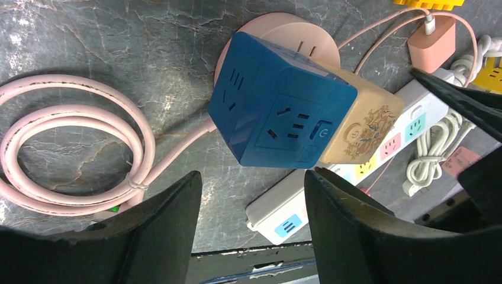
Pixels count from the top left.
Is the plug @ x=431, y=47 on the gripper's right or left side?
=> Should be right.
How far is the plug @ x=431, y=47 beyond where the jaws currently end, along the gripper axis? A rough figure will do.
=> About 16 cm along the axis.
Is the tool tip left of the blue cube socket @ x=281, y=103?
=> Yes
